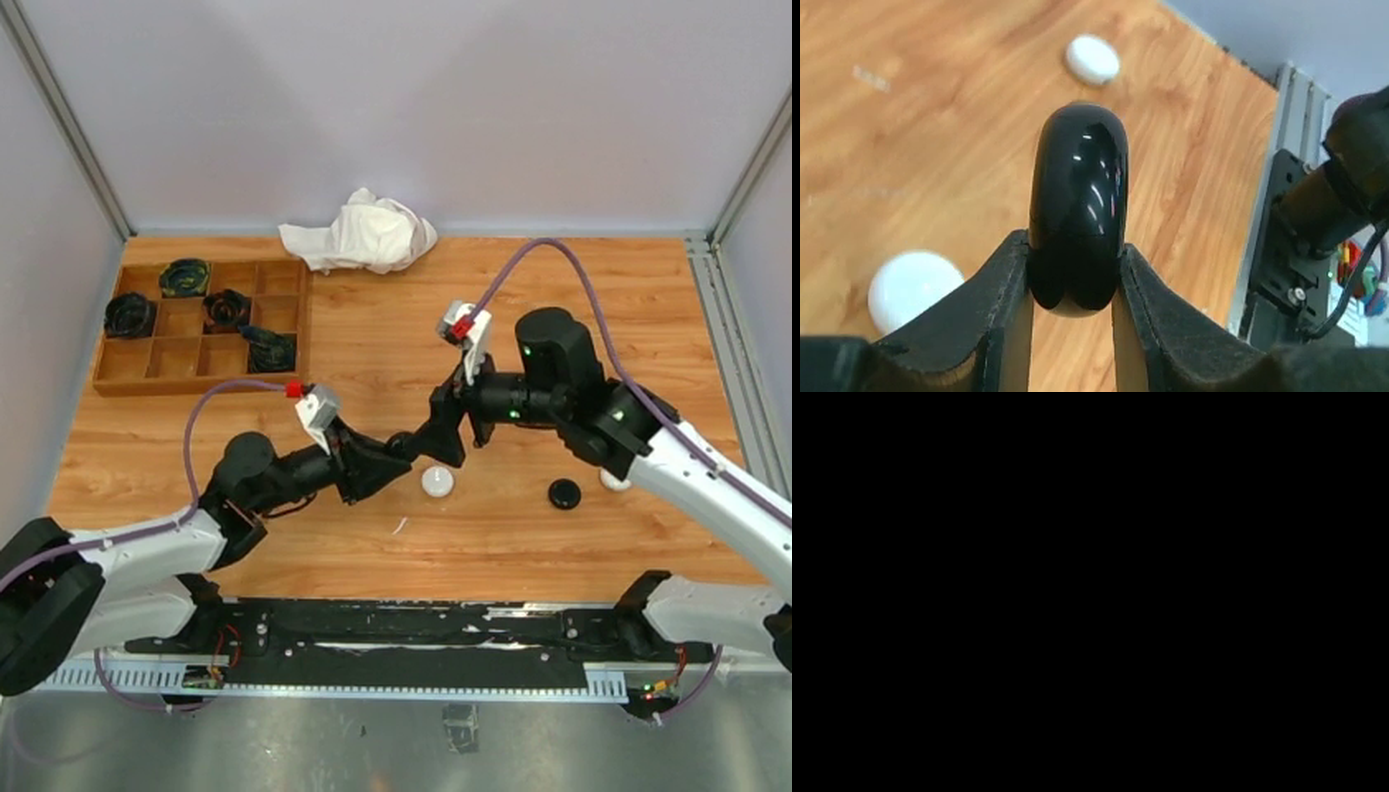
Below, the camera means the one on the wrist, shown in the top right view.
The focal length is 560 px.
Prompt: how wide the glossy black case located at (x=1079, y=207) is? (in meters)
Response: Approximately 0.020 meters.

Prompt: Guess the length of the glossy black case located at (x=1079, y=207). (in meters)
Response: Approximately 0.046 meters.

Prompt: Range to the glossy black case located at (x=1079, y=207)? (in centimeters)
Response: Approximately 10.9 centimeters.

